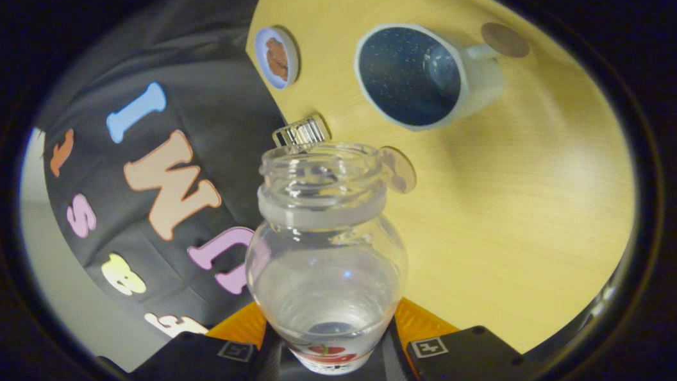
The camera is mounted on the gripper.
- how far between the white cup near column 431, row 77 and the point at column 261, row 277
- Around 0.210m.
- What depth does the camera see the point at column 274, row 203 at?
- About 0.069m from the camera.
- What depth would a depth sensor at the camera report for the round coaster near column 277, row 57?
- Depth: 0.367m.
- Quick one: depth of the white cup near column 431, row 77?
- It's 0.150m away.
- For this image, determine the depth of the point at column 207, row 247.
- Approximately 0.652m.
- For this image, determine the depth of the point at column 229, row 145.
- I'd estimate 0.652m.
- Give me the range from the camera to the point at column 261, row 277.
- Roughly 0.073m.
